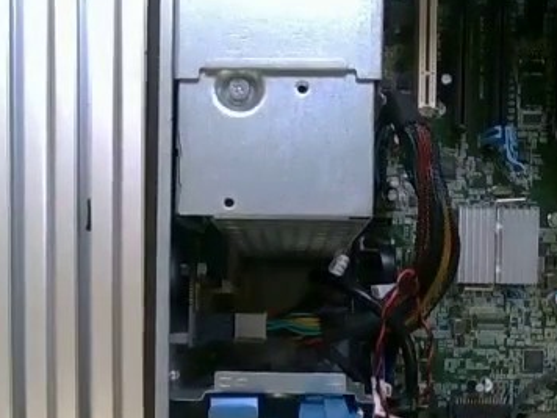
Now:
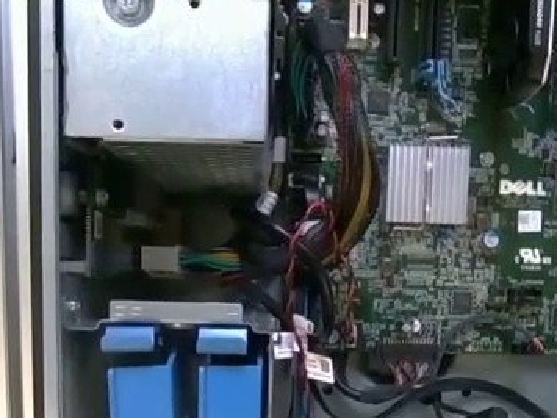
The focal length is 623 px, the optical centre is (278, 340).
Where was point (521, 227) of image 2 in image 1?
out of view
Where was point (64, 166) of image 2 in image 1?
[172, 242]
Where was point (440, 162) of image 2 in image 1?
[509, 223]
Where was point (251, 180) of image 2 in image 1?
[333, 247]
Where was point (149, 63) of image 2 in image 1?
[259, 144]
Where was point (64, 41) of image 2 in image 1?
[179, 126]
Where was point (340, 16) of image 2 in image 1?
[406, 86]
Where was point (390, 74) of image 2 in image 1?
[456, 140]
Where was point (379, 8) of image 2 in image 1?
[446, 78]
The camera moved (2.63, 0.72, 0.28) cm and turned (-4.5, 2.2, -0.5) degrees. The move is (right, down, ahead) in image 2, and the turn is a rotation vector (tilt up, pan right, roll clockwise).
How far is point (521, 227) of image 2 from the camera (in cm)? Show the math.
Match in image 1: out of view, so can't triangulate
Estimated depth: about 34.2 cm
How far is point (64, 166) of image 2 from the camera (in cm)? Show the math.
Match in image 1: (172, 242)
Lens distortion: small
With the camera's turn undone = (172, 242) rotated by (4.5, -2.2, 0.5) degrees = (146, 189)
Parallax in x = 146 - 64 = 82 px
Pixels from centre = 146 - 278 = -132 px
Depth = (focal length * move right - pixels from centre * move ahead) / parallax = (623 * 2.63 - (-132) * 0.28) / 82 = (1638.49 - (-36.96)) / 82 = 1675.45 / 82 = 20.4 cm
